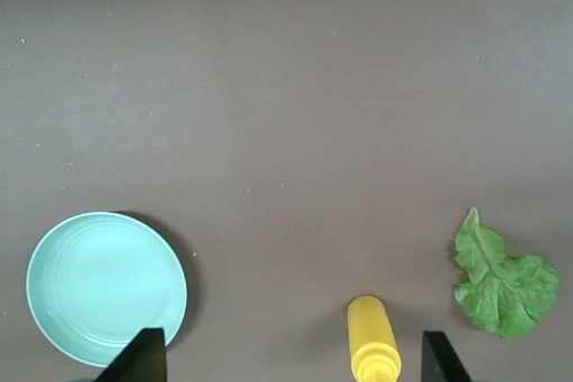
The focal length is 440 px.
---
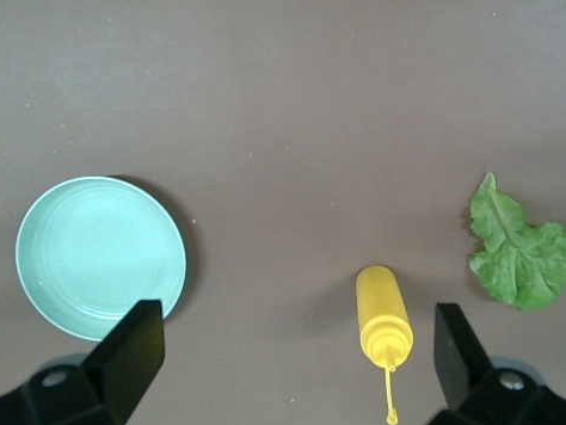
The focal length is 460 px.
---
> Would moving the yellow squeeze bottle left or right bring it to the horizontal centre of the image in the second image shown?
left
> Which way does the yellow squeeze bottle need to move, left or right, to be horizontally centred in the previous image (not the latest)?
left
